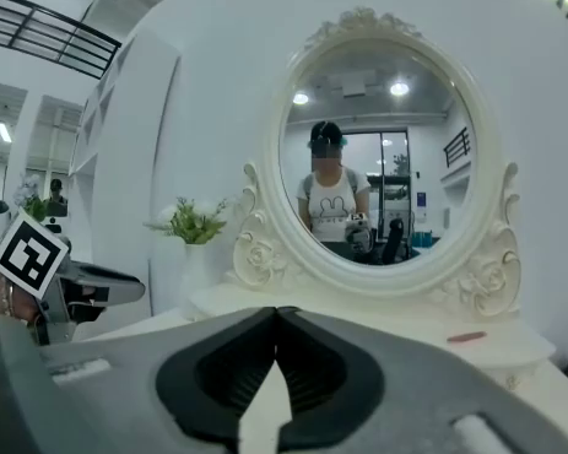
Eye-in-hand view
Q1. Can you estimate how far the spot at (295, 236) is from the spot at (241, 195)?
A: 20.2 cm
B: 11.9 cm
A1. A

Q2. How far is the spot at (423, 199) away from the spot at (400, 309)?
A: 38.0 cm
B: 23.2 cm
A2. B

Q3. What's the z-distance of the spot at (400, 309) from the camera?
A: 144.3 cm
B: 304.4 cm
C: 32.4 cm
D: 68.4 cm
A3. C

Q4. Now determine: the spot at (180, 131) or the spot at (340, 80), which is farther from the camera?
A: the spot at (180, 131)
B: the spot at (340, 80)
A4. A

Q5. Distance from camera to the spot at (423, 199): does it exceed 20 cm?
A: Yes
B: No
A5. A

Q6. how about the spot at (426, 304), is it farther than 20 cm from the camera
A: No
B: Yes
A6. B

